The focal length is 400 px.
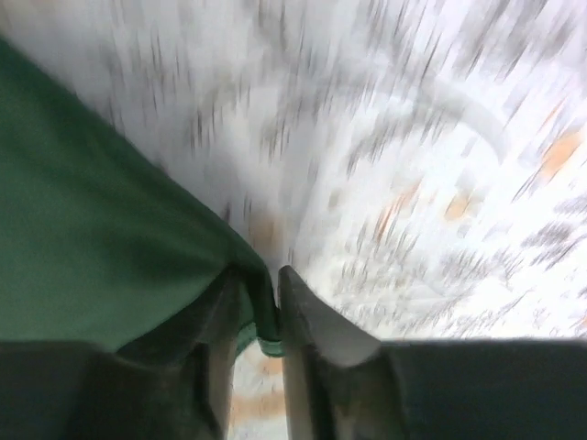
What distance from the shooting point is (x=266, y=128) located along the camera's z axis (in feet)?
0.397

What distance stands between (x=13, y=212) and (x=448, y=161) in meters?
0.144

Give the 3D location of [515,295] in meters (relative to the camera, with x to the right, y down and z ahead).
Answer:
(0.113, 0.039, 0.212)

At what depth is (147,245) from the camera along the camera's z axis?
128 mm

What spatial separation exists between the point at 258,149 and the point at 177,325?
61 millimetres

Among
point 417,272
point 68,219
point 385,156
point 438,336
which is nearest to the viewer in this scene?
point 68,219

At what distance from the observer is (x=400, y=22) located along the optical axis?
4.46 inches

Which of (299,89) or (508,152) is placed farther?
(508,152)

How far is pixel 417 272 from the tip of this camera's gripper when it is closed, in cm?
7.6

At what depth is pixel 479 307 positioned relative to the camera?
211 mm

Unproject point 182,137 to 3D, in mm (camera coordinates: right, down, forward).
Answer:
(-33, -25, 115)

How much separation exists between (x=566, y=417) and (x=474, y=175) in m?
0.136

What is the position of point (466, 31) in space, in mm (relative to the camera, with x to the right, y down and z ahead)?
(50, -55, 121)

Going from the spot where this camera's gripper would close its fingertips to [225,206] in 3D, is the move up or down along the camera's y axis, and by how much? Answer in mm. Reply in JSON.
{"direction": "up", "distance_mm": 25}

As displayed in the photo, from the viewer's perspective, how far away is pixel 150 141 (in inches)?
4.46

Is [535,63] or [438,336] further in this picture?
[438,336]

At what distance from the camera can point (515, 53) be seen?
0.129 m

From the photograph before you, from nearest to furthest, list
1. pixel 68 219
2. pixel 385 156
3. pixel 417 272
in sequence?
pixel 68 219, pixel 385 156, pixel 417 272

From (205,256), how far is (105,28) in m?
0.075

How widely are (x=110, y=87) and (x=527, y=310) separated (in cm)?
23.0

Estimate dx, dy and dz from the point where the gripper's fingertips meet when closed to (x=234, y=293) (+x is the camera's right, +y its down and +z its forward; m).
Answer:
(-0.004, 0.002, -0.031)

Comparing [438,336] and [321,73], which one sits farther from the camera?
[438,336]

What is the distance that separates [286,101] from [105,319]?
10.2 centimetres

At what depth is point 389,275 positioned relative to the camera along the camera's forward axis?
177 mm

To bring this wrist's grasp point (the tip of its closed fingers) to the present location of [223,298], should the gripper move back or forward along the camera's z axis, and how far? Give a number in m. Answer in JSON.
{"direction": "back", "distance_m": 0.043}

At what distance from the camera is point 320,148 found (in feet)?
0.427

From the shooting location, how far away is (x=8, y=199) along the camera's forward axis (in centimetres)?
10.7
